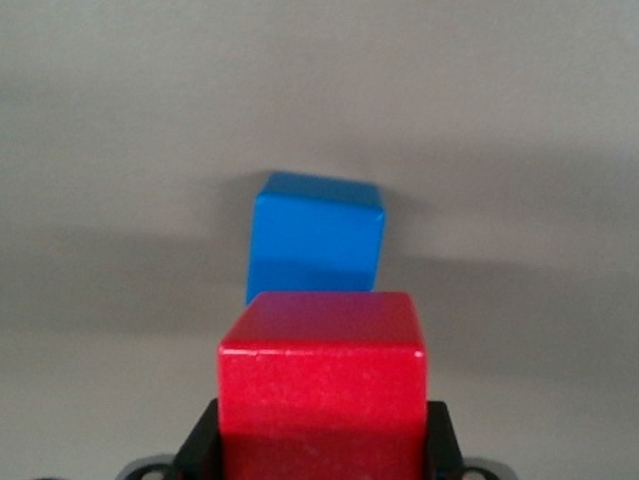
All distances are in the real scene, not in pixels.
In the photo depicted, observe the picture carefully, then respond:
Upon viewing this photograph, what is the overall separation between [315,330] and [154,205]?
0.468 ft

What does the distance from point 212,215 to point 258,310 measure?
4.20 inches

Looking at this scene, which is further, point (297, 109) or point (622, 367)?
point (622, 367)

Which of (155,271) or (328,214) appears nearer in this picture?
(328,214)

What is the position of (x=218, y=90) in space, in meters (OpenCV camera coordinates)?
(-0.043, -0.065, 0.243)

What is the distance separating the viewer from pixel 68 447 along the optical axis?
0.30 meters

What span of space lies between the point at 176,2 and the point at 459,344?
0.20m

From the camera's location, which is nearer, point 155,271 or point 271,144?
point 271,144

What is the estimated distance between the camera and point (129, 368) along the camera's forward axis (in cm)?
28.8

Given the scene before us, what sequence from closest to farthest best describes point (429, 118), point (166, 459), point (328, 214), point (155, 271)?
1. point (166, 459)
2. point (328, 214)
3. point (429, 118)
4. point (155, 271)

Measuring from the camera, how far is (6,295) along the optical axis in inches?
10.93

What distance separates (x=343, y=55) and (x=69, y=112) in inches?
4.77

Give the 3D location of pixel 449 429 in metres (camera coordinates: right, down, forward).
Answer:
(0.032, 0.047, 0.136)

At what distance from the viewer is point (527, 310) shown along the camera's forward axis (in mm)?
271

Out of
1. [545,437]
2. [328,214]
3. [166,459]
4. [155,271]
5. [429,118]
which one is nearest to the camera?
[166,459]

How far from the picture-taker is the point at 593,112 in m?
0.24

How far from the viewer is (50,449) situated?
305mm

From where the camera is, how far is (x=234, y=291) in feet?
0.90

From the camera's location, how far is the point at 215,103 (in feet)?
0.80

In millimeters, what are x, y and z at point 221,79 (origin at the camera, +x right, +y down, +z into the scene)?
(-42, -69, 241)

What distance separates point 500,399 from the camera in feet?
0.94

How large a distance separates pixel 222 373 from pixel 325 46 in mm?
153

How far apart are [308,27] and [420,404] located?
16.6 cm
